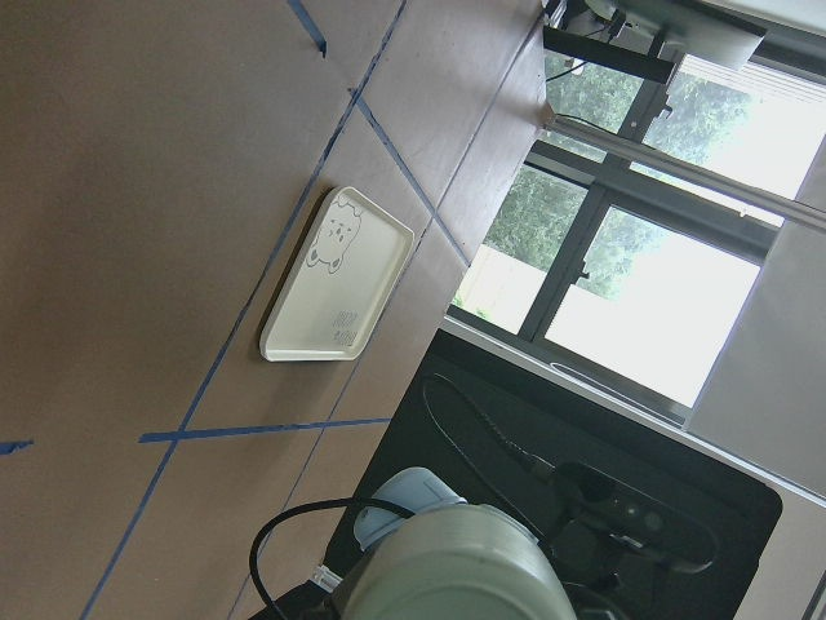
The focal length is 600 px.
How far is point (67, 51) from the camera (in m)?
0.335
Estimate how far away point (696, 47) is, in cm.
103.8
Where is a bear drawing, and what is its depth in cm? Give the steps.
Pixel: (337, 233)
Endpoints: (323, 262), (351, 204)
Size in pixels = sqrt((351 - 323)**2 + (262 - 204)**2) = 64 px
Real size ~ 7.8 cm
Depth = focal length * real size / size in pixels = 600 * 7.8 / 64 = 73.1 cm
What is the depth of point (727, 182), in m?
1.281
